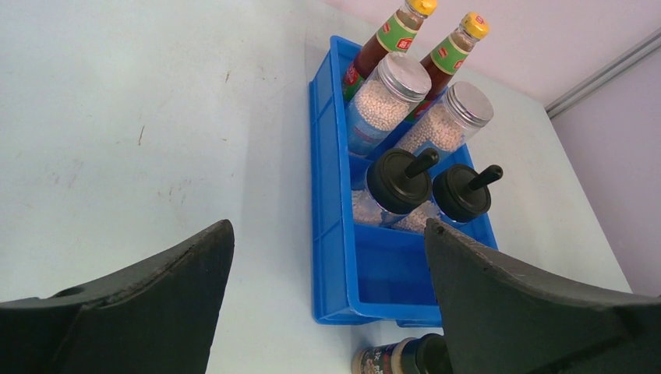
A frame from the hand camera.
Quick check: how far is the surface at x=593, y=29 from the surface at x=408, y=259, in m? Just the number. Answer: 0.688
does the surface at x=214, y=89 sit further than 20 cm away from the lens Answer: yep
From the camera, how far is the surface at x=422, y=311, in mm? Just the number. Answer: 296
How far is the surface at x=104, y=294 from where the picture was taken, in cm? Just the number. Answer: 7.0
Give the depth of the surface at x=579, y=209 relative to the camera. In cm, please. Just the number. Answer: 69.4
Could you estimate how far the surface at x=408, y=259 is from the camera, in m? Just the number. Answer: 0.417
